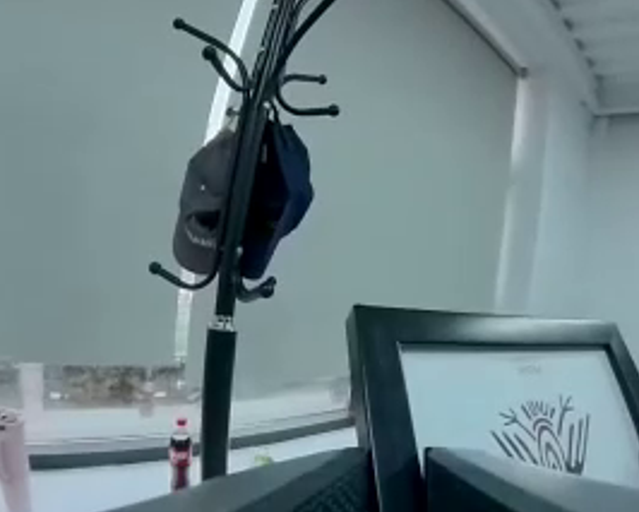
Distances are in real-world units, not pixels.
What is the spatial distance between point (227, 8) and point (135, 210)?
683 millimetres

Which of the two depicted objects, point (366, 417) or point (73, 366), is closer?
point (366, 417)

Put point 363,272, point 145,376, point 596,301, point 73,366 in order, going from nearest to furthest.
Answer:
point 73,366 < point 145,376 < point 363,272 < point 596,301

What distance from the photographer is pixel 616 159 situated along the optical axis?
2257 mm

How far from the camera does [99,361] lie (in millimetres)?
931

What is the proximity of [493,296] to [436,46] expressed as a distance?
1.43 m

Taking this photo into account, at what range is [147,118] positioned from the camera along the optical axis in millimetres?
967

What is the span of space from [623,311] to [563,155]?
4.221ft

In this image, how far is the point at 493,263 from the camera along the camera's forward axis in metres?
1.95

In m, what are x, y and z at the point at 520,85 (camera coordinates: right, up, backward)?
(1.276, 1.168, -2.040)

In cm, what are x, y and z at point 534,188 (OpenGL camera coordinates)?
(127.0, 42.7, -190.5)

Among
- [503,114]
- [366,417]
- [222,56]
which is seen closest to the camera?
[366,417]

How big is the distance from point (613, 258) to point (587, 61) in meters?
1.55

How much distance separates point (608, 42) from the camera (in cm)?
177.4

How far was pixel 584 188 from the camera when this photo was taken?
2327 millimetres

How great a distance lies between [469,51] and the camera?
1.73m

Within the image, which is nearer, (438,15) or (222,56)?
(222,56)

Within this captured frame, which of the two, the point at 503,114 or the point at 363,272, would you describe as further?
the point at 503,114

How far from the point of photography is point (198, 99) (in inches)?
40.95

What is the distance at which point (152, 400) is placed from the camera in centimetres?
121.2

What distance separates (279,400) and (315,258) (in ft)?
2.11

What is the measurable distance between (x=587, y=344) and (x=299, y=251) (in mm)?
1137

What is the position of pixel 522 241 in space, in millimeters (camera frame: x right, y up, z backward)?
(1194, 99, -1922)
